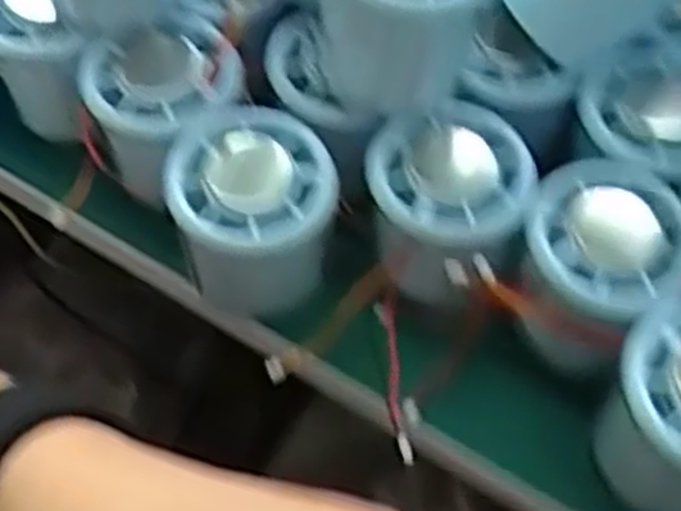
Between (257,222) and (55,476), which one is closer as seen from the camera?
(55,476)

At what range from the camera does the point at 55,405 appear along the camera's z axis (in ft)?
0.820

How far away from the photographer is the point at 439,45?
0.314m

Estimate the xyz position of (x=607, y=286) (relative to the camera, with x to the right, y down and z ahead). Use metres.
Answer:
(0.086, 0.010, 0.302)

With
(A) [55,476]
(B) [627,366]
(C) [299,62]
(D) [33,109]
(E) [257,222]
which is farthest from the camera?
(D) [33,109]

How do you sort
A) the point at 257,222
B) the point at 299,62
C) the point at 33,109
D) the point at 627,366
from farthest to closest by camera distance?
the point at 33,109
the point at 299,62
the point at 257,222
the point at 627,366

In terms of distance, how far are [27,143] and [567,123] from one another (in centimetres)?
22.7

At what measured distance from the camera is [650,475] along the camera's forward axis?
32.3cm

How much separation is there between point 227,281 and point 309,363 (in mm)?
44

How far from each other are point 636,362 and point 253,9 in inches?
7.77

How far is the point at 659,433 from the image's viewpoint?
0.278m

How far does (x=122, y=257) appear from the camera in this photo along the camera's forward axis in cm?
38.9

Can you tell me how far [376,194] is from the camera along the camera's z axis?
1.064ft

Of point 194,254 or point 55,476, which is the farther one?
point 194,254

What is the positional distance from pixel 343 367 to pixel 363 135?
0.085 meters

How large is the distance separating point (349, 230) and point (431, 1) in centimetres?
10.3

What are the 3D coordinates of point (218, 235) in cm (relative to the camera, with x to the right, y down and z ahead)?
(-4.1, -0.7, 31.7)

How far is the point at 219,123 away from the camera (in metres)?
0.338

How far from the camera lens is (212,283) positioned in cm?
35.8

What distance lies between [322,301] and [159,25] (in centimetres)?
12.3

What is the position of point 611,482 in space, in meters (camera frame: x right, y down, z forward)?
(0.095, 0.079, 0.329)

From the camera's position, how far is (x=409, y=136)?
33.7 centimetres

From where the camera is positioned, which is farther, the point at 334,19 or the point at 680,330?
the point at 334,19
